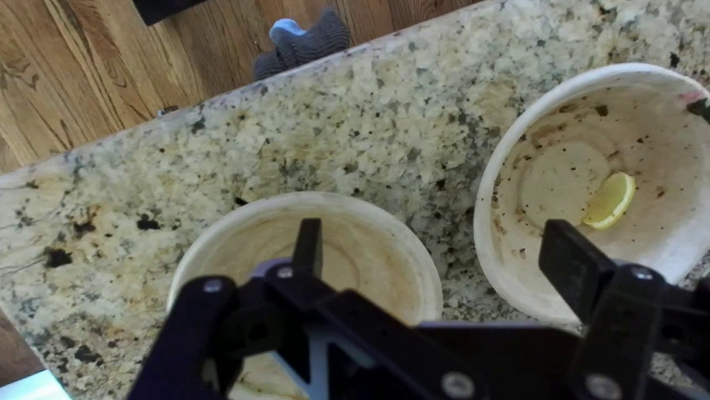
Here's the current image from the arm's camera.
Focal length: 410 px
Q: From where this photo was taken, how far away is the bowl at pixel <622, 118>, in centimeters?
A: about 33.7 cm
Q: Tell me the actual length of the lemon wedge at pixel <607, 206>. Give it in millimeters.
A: about 52 mm
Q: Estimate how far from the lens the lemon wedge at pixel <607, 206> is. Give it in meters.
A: about 0.356 m
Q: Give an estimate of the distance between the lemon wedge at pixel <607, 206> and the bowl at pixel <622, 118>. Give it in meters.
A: about 0.075 m
